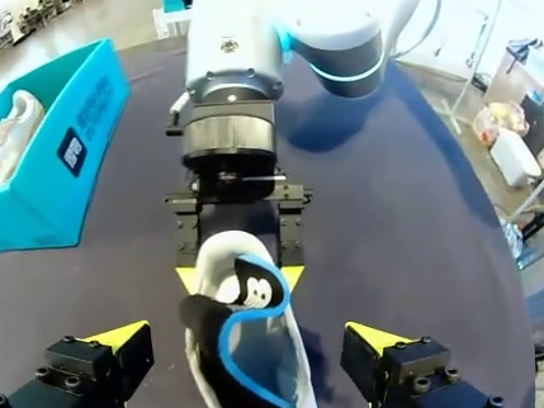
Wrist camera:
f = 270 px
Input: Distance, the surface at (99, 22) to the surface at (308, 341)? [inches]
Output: Approx. 195.8 in
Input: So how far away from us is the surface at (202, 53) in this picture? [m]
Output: Approx. 0.211 m
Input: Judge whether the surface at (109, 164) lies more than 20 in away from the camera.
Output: No
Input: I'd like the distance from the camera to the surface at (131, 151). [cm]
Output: Approx. 37.8 cm
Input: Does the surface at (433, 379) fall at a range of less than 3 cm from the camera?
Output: No
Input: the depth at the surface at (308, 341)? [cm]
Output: Approx. 24.3 cm
